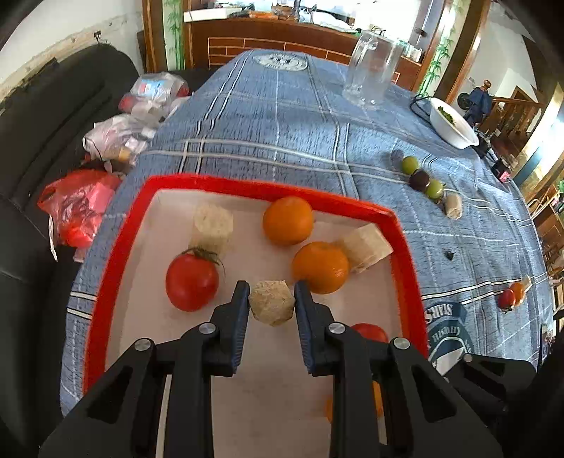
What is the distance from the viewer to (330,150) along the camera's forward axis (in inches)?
8.73

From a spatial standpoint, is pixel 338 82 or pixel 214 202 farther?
pixel 338 82

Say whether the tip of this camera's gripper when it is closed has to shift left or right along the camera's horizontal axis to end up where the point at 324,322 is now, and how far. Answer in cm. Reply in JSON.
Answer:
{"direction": "right", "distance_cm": 2.2}

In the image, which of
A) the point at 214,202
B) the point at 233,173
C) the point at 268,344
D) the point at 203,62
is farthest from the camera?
the point at 203,62

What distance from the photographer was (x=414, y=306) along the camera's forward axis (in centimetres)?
12.5

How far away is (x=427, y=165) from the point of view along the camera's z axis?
0.826ft

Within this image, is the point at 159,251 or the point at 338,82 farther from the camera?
the point at 338,82

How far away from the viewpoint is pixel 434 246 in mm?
183

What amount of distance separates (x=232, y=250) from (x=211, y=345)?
82 mm

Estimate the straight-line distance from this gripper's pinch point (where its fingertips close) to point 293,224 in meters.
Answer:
0.04

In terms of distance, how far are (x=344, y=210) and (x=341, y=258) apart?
0.05 m

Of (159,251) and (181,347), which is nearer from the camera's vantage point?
(181,347)

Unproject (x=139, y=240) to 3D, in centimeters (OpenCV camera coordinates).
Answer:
(-9.2, 0.6, 13.1)

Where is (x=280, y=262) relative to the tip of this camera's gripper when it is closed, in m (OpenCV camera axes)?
(0.007, -0.013, 0.019)

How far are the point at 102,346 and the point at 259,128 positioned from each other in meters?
0.22

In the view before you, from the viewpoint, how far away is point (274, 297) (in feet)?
0.35

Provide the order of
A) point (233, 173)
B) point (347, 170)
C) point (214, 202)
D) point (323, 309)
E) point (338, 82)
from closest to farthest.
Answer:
point (323, 309) < point (214, 202) < point (233, 173) < point (347, 170) < point (338, 82)

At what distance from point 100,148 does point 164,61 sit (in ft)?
2.99

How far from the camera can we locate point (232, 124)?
205 mm

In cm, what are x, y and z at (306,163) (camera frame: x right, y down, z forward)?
(3.6, -6.9, 21.3)

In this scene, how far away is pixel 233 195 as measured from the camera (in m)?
0.16

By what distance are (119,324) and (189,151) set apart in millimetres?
157

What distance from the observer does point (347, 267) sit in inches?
5.06

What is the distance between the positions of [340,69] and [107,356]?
2.132 feet

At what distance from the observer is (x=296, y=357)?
0.386ft

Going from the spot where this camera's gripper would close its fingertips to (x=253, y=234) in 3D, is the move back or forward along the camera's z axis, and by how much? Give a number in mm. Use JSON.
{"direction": "forward", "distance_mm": 27}

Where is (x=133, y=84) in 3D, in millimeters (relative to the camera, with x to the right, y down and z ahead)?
(-664, -705, 704)
